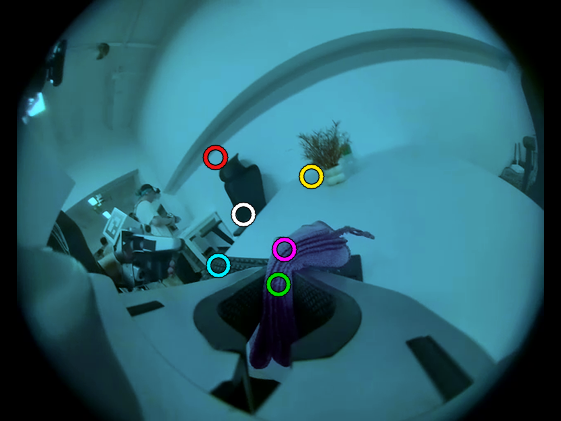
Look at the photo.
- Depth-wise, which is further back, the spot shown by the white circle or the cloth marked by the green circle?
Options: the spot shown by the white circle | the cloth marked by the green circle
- the spot shown by the white circle
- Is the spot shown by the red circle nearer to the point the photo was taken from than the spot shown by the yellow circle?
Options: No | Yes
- No
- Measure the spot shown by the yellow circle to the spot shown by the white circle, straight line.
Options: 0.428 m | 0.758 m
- 0.758 m
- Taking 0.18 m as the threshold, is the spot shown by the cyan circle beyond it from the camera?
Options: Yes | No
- Yes
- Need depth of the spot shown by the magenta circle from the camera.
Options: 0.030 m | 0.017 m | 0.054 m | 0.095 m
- 0.095 m
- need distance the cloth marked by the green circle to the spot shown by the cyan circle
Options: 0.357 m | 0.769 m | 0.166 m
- 0.357 m
